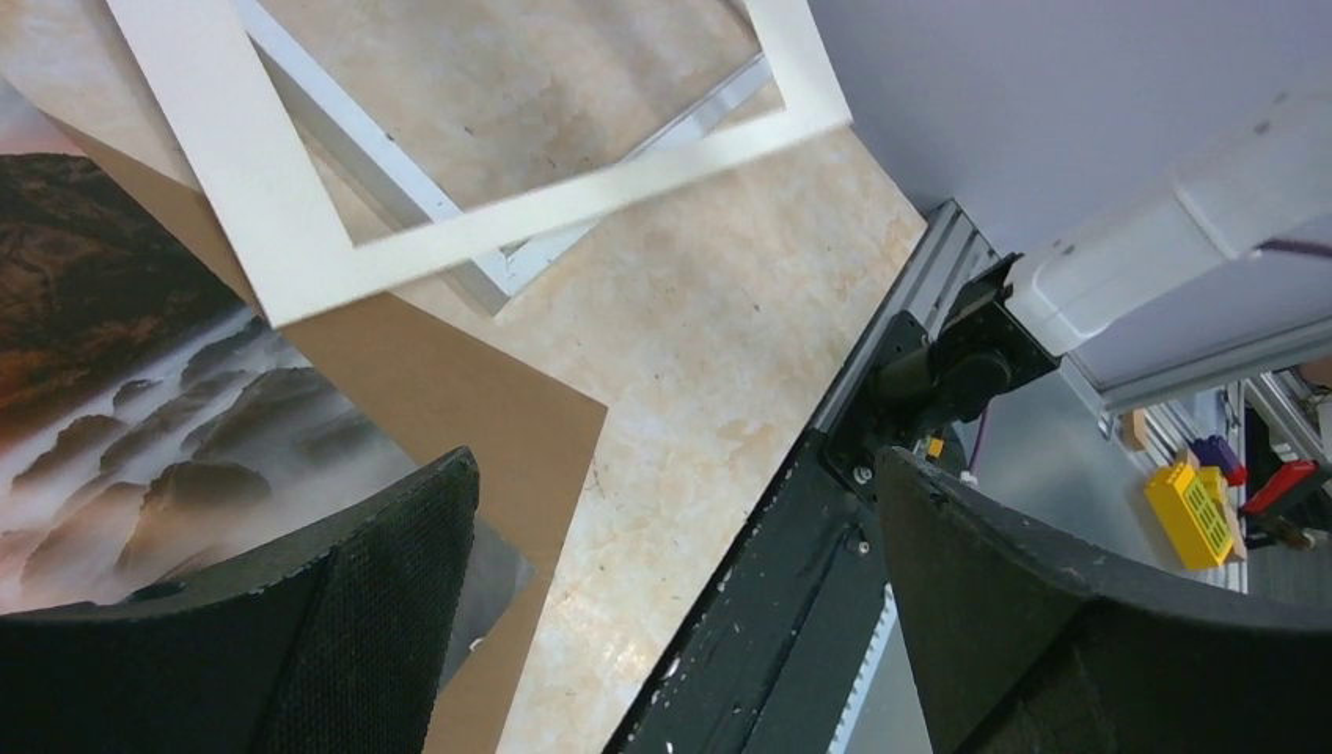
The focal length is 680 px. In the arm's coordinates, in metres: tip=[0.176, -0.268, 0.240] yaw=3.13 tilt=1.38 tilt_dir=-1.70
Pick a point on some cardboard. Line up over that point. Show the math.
Cardboard: at (446, 393)
Spot straight below the gripper: (431, 601)
Gap right in the picture ≈ -0.010 m (as if seen from straight overhead; perspective puts the point's pixel right of the landing spot)
Gap up in the picture ≈ 0.105 m
Picture right, in the arm's axes = (cos(yaw), sin(yaw)) = (cos(3.13), sin(3.13)) = (-1.000, 0.012)
Picture up, in the arm's axes = (-sin(yaw), cos(yaw)) = (-0.012, -1.000)
Move = gap right × picture right + gap up × picture up = -0.010 × (-1.000, 0.012) + 0.105 × (-0.012, -1.000) = (0.009, -0.105) m
Goal = tip + move = (0.176, -0.268) + (0.009, -0.105) = (0.185, -0.373) m
Length of the move = √(0.009² + (-0.105)²) = 0.105 m
Lined up before the move (within 0.02 m)? 0.105 ≥ 0.02, so no
